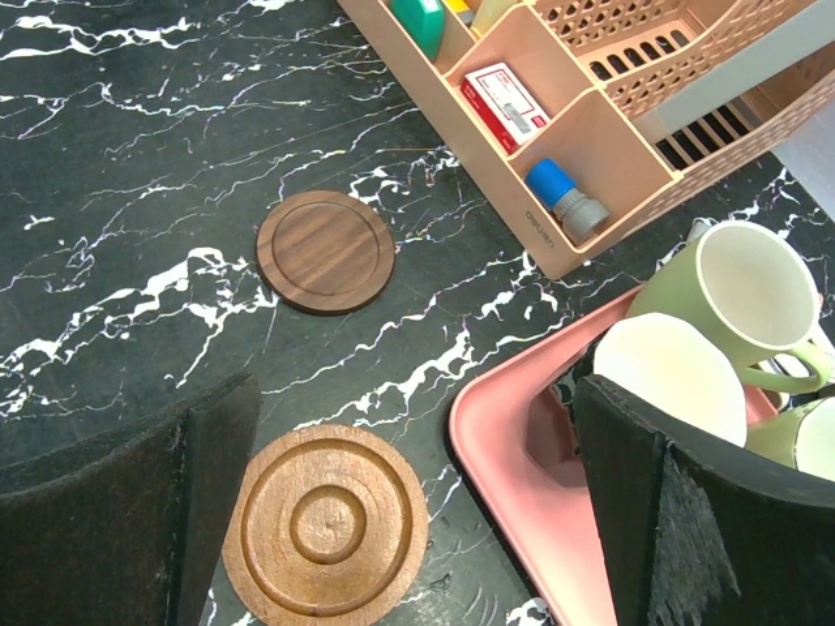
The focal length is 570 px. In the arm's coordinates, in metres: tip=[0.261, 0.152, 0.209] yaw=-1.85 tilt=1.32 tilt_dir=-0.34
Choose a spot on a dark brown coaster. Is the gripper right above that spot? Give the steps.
Dark brown coaster: at (325, 238)
Where the gripper would land: (347, 490)
Error right in the picture ~ -0.025 m
Error up in the picture ~ 0.159 m
Picture right, in the arm's axes = (cos(yaw), sin(yaw)) = (cos(-1.85), sin(-1.85)) = (-0.276, -0.961)
Picture up, in the arm's axes = (-sin(yaw), cos(yaw)) = (0.961, -0.276)
Move = error right * picture right + error up * picture up = -0.025 * (-0.276, -0.961) + 0.159 * (0.961, -0.276) = (0.160, -0.020) m
Goal = tip + move = (0.261, 0.152) + (0.160, -0.020) = (0.421, 0.132) m
Length of the move = sqrt(0.160**2 + (-0.020)**2) = 0.161 m
Lined up (within 0.02 m)? 0.161 >= 0.02, so no
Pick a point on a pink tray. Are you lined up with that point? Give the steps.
Pink tray: at (509, 416)
Where the gripper would land: (347, 490)
Error right in the picture ~ 0.099 m
Error up in the picture ~ 0.049 m
Picture right, in the arm's axes = (cos(yaw), sin(yaw)) = (cos(-1.85), sin(-1.85)) = (-0.276, -0.961)
Picture up, in the arm's axes = (-sin(yaw), cos(yaw)) = (0.961, -0.276)
Move = error right * picture right + error up * picture up = 0.099 * (-0.276, -0.961) + 0.049 * (0.961, -0.276) = (0.020, -0.109) m
Goal = tip + move = (0.261, 0.152) + (0.020, -0.109) = (0.281, 0.043) m
Length of the move = sqrt(0.020**2 + (-0.109)**2) = 0.111 m
Lined up (within 0.02 m)? 0.111 >= 0.02, so no
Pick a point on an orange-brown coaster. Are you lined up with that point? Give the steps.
Orange-brown coaster: at (325, 544)
Where the gripper would land: (347, 490)
Error right in the picture ~ -0.010 m
Error up in the picture ~ -0.028 m
Picture right, in the arm's axes = (cos(yaw), sin(yaw)) = (cos(-1.85), sin(-1.85)) = (-0.276, -0.961)
Picture up, in the arm's axes = (-sin(yaw), cos(yaw)) = (0.961, -0.276)
Move = error right * picture right + error up * picture up = -0.010 * (-0.276, -0.961) + (-0.028) * (0.961, -0.276) = (-0.024, 0.017) m
Goal = tip + move = (0.261, 0.152) + (-0.024, 0.017) = (0.237, 0.169) m
Length of the move = sqrt((-0.024)**2 + 0.017**2) = 0.029 m
Lined up (within 0.02 m)? 0.029 >= 0.02, so no
